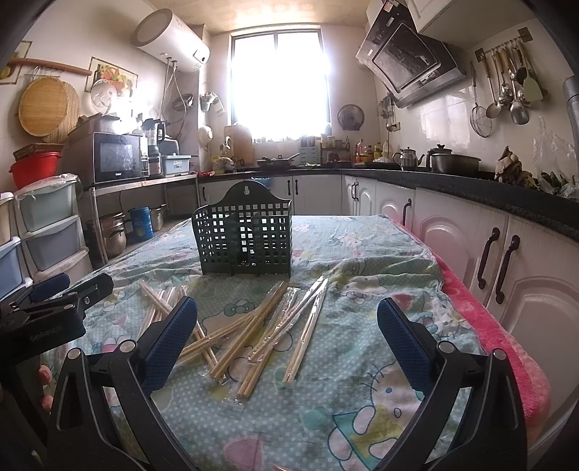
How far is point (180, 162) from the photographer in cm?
160.9

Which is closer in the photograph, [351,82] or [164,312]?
[164,312]

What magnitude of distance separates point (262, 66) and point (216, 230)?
2.675 metres

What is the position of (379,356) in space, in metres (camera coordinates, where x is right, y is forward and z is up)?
(0.093, 0.189, -0.119)

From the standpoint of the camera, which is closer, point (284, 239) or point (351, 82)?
point (284, 239)

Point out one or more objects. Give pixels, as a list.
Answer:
- pink towel [487, 328]

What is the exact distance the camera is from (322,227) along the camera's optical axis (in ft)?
2.199

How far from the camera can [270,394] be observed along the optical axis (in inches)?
6.33

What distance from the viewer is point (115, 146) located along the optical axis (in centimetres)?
83.5

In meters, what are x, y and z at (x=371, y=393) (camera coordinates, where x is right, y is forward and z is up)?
(0.073, 0.149, -0.135)

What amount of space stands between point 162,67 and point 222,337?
96.22 inches

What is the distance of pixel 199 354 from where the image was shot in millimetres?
206

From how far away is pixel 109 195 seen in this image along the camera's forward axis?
1157 millimetres

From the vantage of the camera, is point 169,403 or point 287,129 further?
point 287,129

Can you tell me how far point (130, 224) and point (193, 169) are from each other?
2.956ft

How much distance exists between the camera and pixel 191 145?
1.977 m

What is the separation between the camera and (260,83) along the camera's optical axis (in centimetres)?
214.5

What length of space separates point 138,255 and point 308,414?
0.568 metres
